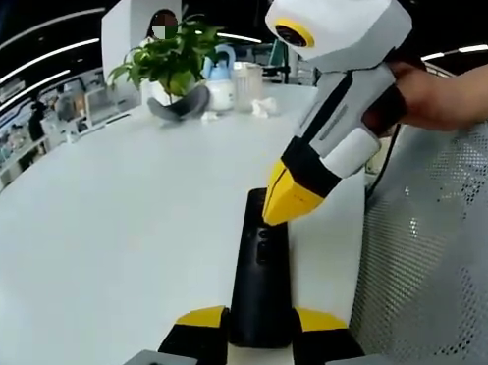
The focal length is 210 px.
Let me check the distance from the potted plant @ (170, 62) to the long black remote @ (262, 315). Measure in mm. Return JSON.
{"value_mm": 609}

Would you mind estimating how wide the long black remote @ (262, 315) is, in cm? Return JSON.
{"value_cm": 3.6}

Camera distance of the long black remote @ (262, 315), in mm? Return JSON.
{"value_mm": 107}

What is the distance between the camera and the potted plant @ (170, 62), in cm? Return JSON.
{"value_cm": 42.5}

